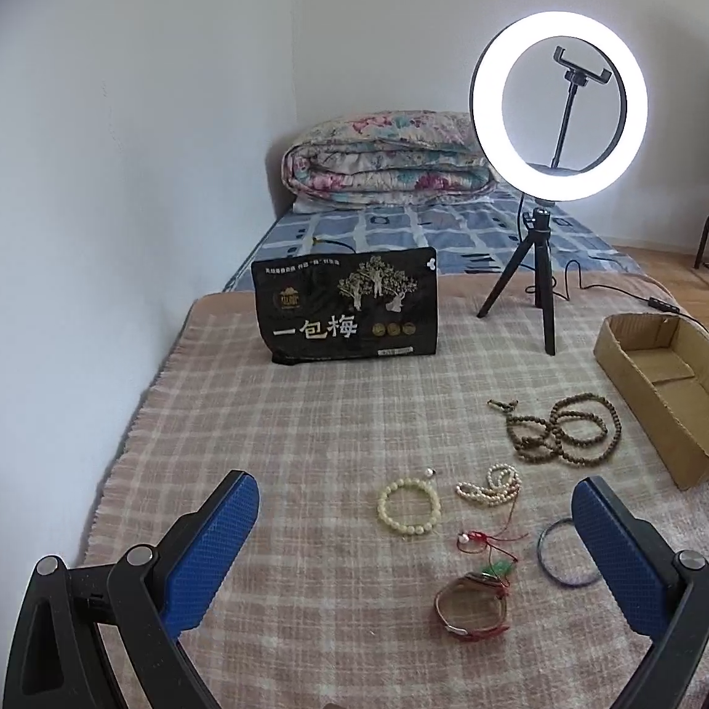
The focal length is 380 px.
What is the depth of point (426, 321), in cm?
48.7
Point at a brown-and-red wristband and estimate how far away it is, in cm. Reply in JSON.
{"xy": [472, 608], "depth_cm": 25.9}
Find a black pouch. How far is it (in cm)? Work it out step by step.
Location: (347, 307)
Opposite edges: (256, 313), (437, 300)
Apparent size = √((437 − 256)² + (313 − 300)²) = 181 px
Real size ≈ 23.6 cm
Distance = focal length × real size ÷ apparent size = 380 × 23.6 ÷ 181 = 49.5 cm
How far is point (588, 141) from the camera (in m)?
1.477
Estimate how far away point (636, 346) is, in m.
0.505
